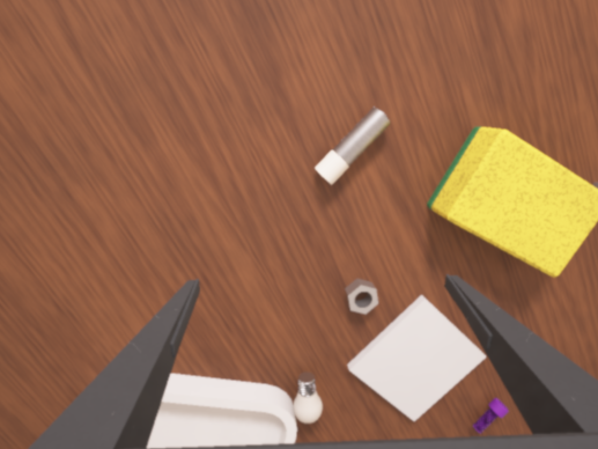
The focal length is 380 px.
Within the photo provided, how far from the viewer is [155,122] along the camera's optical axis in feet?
0.701

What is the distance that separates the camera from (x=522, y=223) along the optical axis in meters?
0.227

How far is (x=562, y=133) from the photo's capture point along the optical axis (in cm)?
24.5

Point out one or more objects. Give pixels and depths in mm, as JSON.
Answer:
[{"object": "battery", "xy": [353, 145], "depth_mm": 217}, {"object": "sponge", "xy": [518, 199], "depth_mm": 222}, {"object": "tile", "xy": [416, 359], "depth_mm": 281}, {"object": "bolt", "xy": [491, 416], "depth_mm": 303}, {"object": "bulb", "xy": [307, 399], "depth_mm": 267}, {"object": "nut", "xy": [366, 301], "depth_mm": 262}]

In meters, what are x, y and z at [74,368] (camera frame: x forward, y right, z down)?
(0.257, -0.148, 0.094)

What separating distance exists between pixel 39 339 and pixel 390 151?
0.252 meters

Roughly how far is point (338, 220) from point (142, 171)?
0.122 m

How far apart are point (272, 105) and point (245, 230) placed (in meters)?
0.079

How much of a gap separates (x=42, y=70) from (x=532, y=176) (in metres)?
0.278

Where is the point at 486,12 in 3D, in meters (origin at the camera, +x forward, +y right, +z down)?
(0.215, 0.110, -0.125)

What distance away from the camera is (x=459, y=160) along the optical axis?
0.773ft

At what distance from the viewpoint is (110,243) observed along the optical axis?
0.233m

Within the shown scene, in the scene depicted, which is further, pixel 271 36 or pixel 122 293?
pixel 122 293

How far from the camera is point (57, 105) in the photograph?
0.205 meters

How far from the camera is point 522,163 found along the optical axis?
8.45 inches

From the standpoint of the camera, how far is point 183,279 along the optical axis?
0.807 feet
